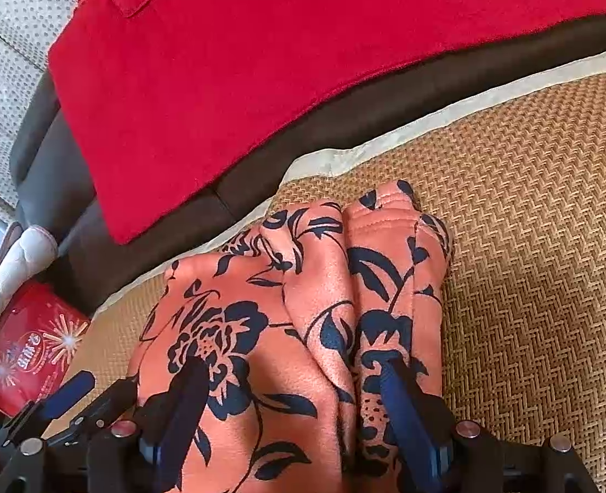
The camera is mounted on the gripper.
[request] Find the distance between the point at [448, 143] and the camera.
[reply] 25.6 centimeters
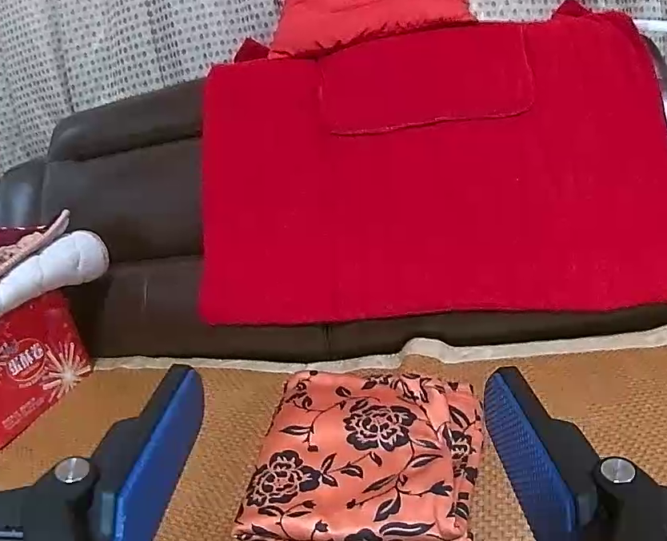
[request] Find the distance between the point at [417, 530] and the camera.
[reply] 38.4 centimeters
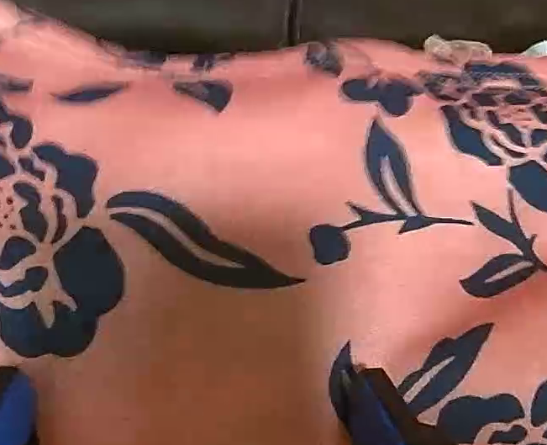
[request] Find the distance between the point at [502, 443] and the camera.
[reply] 10.4 centimeters
